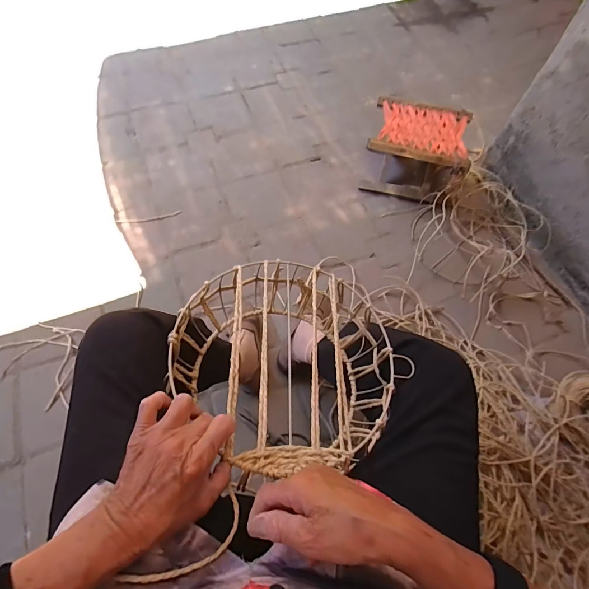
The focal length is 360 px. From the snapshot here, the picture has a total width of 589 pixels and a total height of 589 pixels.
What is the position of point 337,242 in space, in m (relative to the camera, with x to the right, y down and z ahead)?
(0.129, -0.157, 1.076)

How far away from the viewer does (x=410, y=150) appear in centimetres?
101.2

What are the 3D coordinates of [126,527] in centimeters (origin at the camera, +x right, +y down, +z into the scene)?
(-13.8, 19.1, 29.2)

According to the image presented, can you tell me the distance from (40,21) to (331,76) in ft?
4.545

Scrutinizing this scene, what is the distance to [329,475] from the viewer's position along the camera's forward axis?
30.2 cm

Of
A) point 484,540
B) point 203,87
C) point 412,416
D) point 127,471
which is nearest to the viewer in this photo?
point 127,471

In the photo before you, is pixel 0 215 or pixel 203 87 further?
pixel 203 87

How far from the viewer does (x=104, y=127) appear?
48.37 inches

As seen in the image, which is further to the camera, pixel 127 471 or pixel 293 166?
pixel 293 166

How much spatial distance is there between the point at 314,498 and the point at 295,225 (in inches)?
35.07

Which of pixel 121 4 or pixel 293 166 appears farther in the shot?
pixel 121 4

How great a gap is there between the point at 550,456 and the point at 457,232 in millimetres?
652

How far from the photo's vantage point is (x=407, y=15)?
172.0 centimetres

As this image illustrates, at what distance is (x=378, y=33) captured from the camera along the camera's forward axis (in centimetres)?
160.5

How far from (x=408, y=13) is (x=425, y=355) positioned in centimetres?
195.2

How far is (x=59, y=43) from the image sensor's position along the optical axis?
1621 mm

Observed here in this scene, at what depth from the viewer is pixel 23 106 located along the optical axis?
1329 millimetres

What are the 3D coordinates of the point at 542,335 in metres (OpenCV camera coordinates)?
(0.706, 0.117, 1.013)

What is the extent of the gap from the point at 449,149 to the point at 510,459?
2.696 feet

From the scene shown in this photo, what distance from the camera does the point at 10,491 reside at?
2.456 ft

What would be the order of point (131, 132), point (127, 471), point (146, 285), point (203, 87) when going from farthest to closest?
point (203, 87)
point (131, 132)
point (146, 285)
point (127, 471)

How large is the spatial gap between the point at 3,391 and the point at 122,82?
116.1 centimetres

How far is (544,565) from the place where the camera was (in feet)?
2.462
